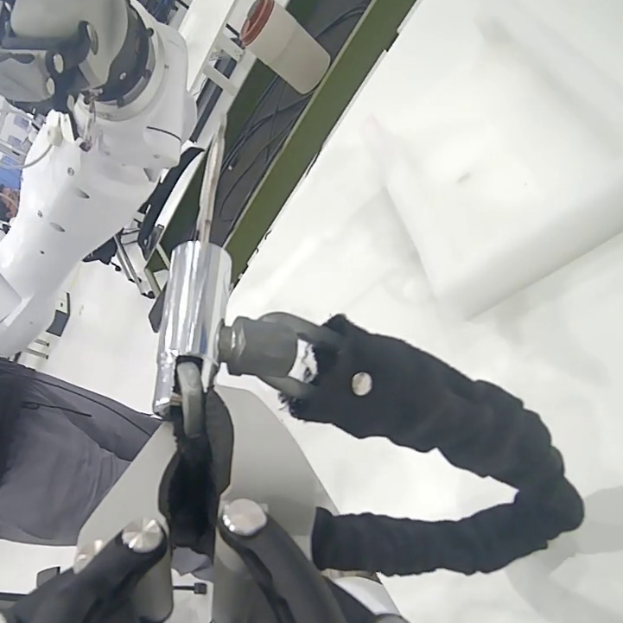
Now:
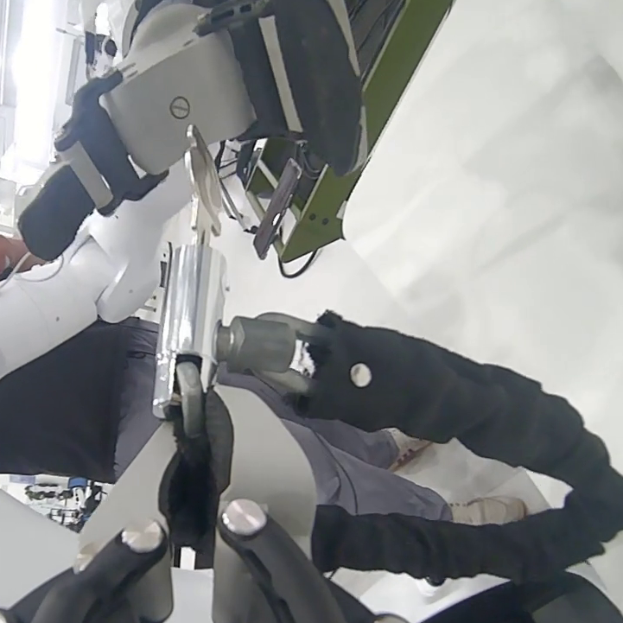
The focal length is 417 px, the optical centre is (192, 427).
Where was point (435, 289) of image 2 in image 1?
hidden
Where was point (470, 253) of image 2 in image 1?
hidden
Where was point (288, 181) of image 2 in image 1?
hidden
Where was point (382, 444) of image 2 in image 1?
hidden
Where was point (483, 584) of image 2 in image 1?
out of view
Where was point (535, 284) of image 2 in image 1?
hidden
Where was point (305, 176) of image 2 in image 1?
hidden
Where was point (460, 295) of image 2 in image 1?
hidden
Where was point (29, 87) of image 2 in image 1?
out of view
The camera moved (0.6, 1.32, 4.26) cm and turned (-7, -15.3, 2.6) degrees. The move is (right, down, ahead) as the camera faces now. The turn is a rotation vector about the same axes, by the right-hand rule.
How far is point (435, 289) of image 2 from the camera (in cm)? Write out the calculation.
Same point in image 1: hidden, so can't triangulate
Depth ≈ 39.5 cm
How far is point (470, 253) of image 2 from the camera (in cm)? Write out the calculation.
Same point in image 1: hidden, so can't triangulate
Depth ≈ 36.2 cm
